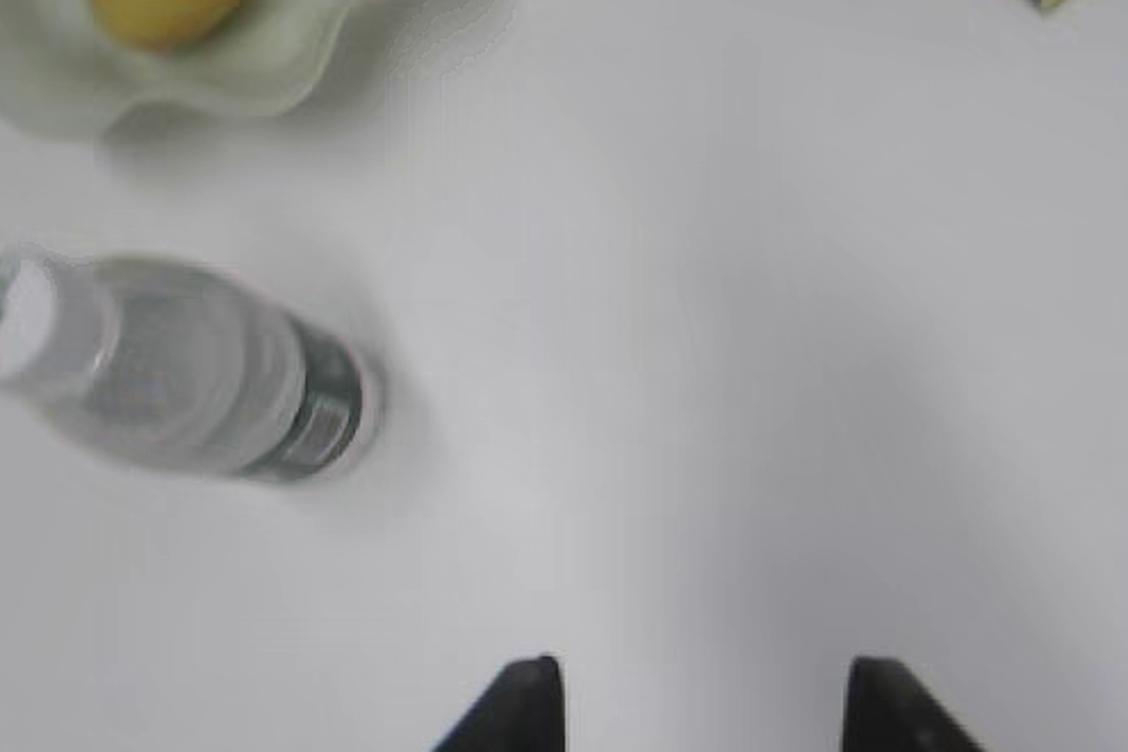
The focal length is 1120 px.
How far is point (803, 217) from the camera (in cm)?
40.2
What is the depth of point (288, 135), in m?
0.410
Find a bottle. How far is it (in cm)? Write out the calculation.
Pixel: (153, 361)
Edges: (148, 466), (174, 262)
Apparent span = sqrt((174 - 148)**2 + (466 - 262)**2) = 206 px
Real span ~ 5.4 cm
Depth = focal length * real span / apparent span = 1120 * 5.4 / 206 = 29.4 cm
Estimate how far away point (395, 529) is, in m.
0.395
